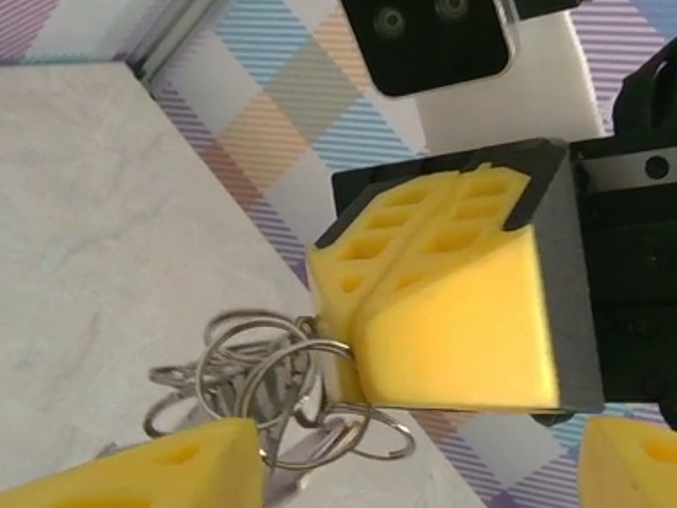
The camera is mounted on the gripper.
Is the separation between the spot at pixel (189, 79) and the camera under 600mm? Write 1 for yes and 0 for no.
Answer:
0
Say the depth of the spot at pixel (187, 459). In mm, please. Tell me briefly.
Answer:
The spot at pixel (187, 459) is at a depth of 84mm.
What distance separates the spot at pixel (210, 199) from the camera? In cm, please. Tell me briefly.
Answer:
The range from the camera to the spot at pixel (210, 199) is 73.6cm.
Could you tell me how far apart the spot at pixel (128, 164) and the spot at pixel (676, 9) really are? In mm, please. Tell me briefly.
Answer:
The distance of the spot at pixel (128, 164) from the spot at pixel (676, 9) is about 533mm.
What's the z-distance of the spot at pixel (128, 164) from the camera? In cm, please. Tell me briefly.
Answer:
In this image, the depth of the spot at pixel (128, 164) is roughly 68.1cm.
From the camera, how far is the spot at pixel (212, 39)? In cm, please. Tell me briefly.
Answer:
The estimated depth of the spot at pixel (212, 39) from the camera is 80.8cm.
